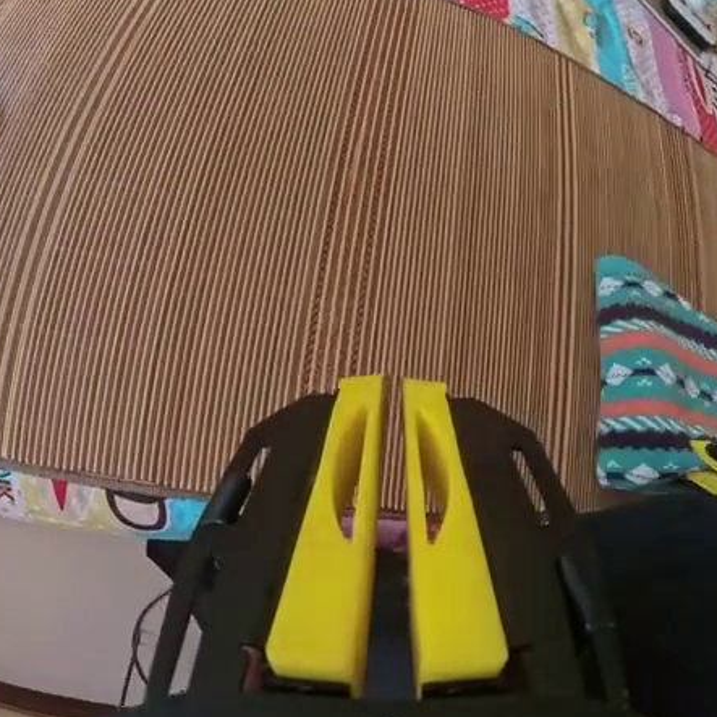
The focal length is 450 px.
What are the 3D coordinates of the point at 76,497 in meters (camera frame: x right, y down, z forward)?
(-0.331, 0.155, 0.460)

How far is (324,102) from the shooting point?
1.885 feet

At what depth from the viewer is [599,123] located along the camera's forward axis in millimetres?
731

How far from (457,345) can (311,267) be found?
0.209 meters

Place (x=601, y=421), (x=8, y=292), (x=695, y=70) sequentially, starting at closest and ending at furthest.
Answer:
(x=8, y=292) < (x=601, y=421) < (x=695, y=70)

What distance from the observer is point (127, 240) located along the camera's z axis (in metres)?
0.485

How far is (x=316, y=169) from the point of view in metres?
0.559

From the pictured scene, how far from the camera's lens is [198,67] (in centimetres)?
52.9

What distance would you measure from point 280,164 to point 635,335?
565 mm

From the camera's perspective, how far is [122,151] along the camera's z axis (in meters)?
0.492

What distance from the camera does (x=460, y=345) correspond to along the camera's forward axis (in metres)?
0.580

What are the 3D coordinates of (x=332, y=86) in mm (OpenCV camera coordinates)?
(-43, -383, 582)

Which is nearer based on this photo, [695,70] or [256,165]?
[256,165]

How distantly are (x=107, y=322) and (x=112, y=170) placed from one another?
187 millimetres

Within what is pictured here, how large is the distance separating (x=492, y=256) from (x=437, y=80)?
0.991 feet

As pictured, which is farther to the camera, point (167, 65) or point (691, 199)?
point (691, 199)

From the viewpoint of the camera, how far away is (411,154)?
23.64 inches

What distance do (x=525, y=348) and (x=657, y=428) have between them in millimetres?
237

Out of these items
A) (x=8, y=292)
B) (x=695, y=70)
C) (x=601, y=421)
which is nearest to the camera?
(x=8, y=292)

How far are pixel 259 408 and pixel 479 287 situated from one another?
0.329 metres

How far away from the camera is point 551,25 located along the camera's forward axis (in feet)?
2.468

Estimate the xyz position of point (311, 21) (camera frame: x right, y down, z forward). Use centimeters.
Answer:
(-8.2, -50.9, 58.6)
